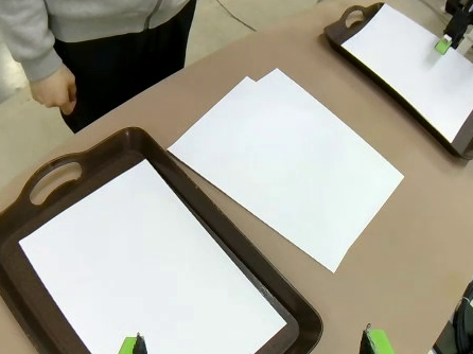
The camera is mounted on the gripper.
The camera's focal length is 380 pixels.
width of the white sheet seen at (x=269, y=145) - 30 cm
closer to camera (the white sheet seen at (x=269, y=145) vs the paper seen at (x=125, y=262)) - the paper
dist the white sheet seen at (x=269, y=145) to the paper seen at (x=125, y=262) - 28 cm
